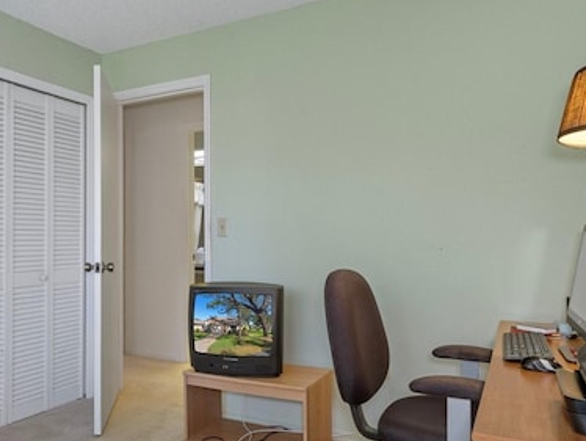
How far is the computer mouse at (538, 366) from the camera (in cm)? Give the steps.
Opposite edges: (521, 363), (560, 366)
Physical span ≈ 11.4 cm
Apparent span = √((560 - 521)² + (366 - 363)²) = 39 px
Focal length ≈ 490 px
Distance = focal length · physical span / apparent span = 490 · 11.4 / 39 = 143.2 cm
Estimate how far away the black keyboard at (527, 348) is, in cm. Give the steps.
Opposite edges: (502, 348), (550, 349)
Physical span ≈ 16.3 cm
Apparent span = √((550 - 502)² + (349 - 348)²) = 48 px
Distance = focal length · physical span / apparent span = 490 · 16.3 / 48 = 166.4 cm
